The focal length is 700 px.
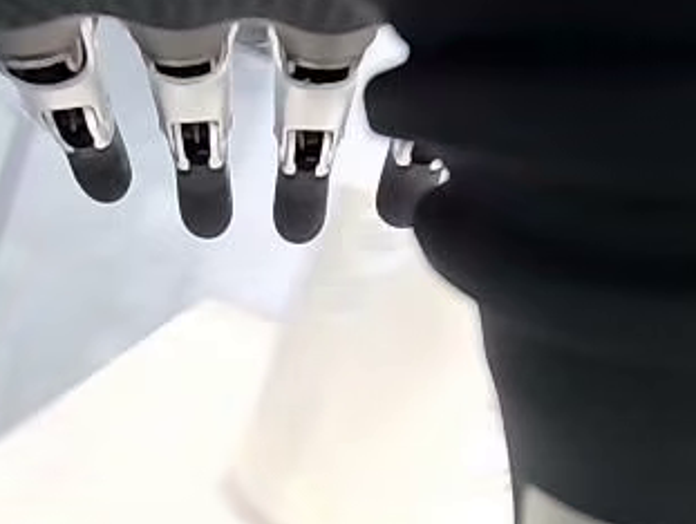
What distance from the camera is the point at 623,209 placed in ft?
0.187

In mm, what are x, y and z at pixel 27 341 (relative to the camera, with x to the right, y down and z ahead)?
(-291, 72, 600)

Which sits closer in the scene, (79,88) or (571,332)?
(571,332)

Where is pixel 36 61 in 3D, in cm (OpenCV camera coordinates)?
(-5.3, -3.4, 11.8)

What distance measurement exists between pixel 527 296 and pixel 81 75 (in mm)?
102

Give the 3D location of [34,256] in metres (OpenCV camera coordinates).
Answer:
(-0.280, -0.005, 0.599)

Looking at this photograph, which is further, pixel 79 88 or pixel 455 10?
pixel 79 88

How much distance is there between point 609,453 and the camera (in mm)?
66

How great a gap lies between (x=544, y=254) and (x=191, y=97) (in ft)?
0.347

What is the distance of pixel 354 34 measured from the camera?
106 mm

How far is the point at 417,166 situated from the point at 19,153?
53.9 centimetres

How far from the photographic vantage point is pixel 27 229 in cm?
59.7

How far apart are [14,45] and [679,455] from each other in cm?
10.6

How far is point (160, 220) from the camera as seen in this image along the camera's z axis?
0.603 meters

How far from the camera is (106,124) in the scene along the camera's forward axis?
152 mm

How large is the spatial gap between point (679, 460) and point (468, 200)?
30 millimetres

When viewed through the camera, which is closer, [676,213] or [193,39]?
[676,213]

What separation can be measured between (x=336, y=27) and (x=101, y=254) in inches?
21.79

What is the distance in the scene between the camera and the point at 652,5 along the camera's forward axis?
0.050 metres

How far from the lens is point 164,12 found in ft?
0.289

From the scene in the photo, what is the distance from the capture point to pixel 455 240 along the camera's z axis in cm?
6.9
